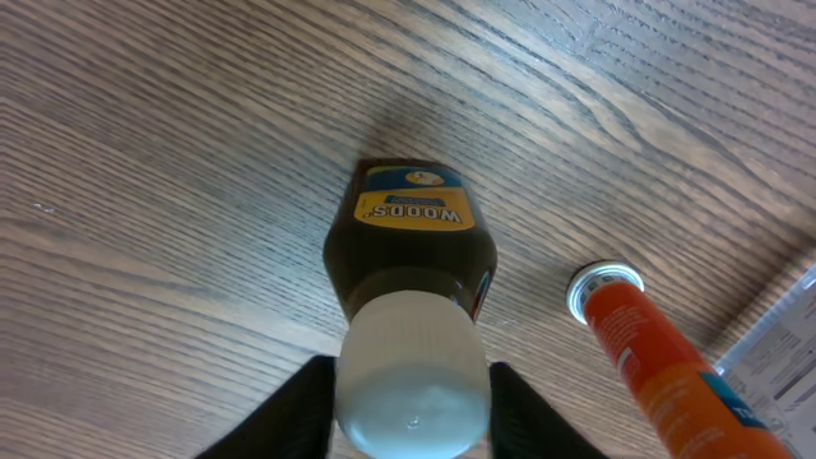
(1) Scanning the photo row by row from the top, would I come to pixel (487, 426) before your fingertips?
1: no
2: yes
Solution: 1
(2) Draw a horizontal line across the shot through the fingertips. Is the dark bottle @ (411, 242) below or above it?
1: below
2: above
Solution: 2
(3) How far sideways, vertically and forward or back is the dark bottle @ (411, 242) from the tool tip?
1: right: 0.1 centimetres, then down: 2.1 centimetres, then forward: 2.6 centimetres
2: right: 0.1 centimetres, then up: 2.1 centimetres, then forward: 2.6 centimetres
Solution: 2
